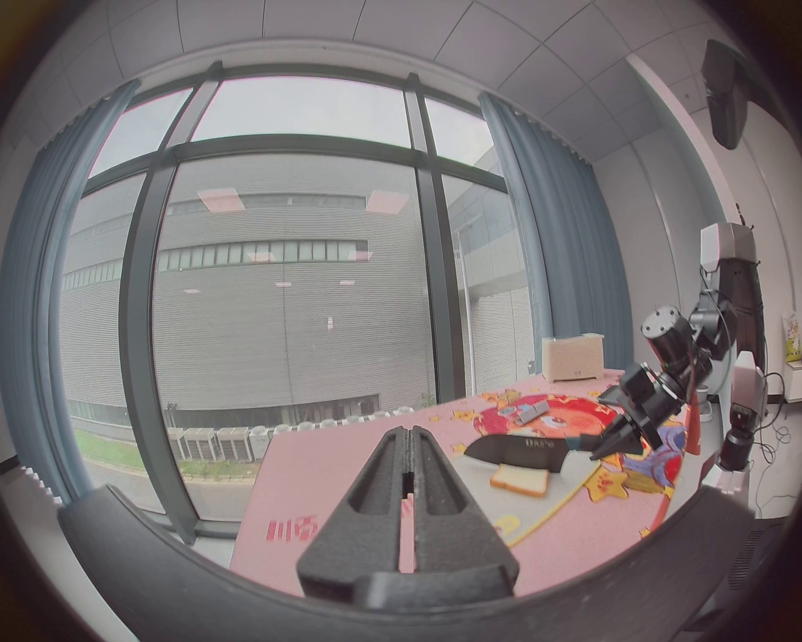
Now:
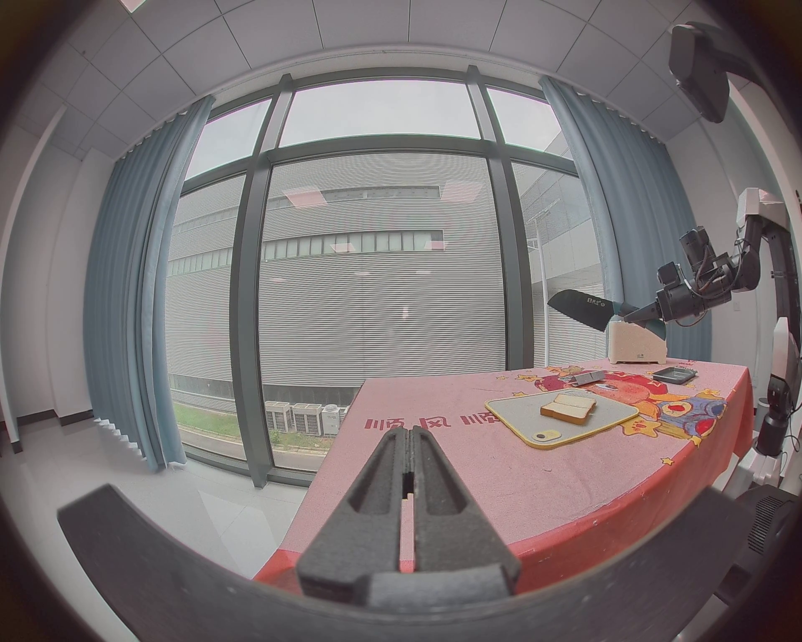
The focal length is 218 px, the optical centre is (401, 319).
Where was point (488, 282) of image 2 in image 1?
[413, 293]
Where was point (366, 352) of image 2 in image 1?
[289, 370]
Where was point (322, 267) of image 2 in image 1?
[241, 277]
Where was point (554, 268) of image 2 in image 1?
[475, 276]
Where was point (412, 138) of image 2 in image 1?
[343, 142]
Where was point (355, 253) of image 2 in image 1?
[276, 262]
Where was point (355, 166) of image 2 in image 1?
[281, 168]
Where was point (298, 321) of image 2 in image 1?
[214, 339]
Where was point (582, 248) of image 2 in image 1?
[505, 258]
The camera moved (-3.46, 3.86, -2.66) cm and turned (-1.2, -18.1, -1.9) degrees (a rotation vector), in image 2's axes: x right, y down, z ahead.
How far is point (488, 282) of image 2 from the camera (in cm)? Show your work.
Same point in image 1: (413, 293)
Lens distortion: small
Without the rotation = (413, 293) rotated by (1.2, 18.1, 1.9) degrees = (487, 288)
Parallax in y = 288 - 282 = 6 px, too small to triangulate
Depth: about 115.6 cm
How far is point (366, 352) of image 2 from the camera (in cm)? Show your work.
Same point in image 1: (289, 370)
Lens distortion: too large to triangulate
Depth: about 114.0 cm
